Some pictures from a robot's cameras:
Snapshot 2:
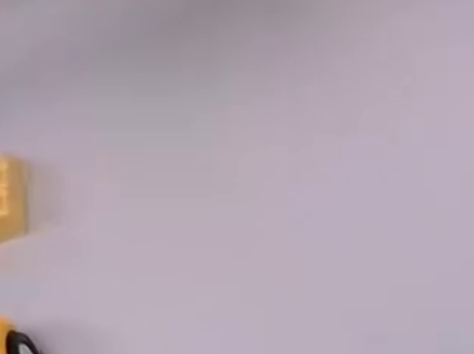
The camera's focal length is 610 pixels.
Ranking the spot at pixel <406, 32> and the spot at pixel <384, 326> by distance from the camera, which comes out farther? The farther one is the spot at pixel <406, 32>.
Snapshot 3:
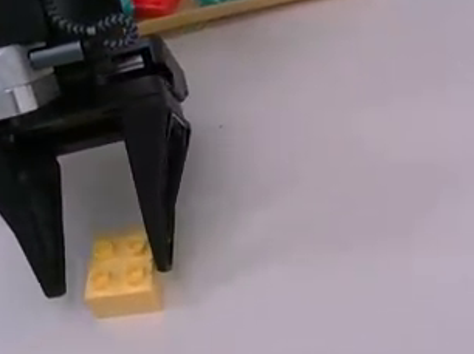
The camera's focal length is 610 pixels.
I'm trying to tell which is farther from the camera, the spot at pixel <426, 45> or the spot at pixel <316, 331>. The spot at pixel <426, 45>.
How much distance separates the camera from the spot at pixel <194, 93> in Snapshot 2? Estimated at 0.324 m.
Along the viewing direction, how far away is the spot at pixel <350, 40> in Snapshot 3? 0.395 m.
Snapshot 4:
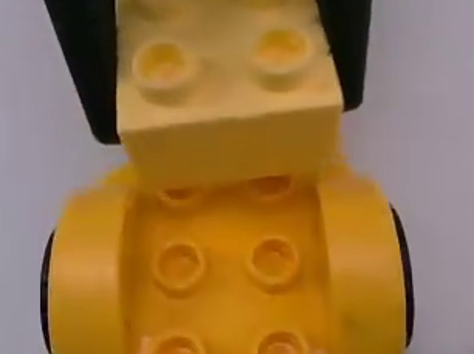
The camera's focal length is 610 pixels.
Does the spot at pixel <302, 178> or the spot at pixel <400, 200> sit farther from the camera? The farther one is the spot at pixel <400, 200>.
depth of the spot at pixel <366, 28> Its depth is about 0.090 m.
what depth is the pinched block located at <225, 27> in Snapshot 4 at The camera is 0.091 m from the pinched block located at <225, 27> in Snapshot 4.
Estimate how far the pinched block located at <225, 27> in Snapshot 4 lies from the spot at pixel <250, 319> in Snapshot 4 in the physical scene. That's roughly 0.046 m.
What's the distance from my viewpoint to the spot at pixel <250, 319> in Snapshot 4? The spot at pixel <250, 319> in Snapshot 4 sits about 0.098 m away.
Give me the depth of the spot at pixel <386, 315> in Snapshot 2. It's roughly 0.239 m from the lens.
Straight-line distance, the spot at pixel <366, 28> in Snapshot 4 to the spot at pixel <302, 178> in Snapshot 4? Around 0.029 m.
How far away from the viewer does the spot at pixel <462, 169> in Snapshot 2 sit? It's roughly 0.269 m from the lens.
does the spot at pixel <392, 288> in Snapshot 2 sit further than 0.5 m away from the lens no
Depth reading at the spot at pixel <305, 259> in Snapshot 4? Approximately 0.102 m.
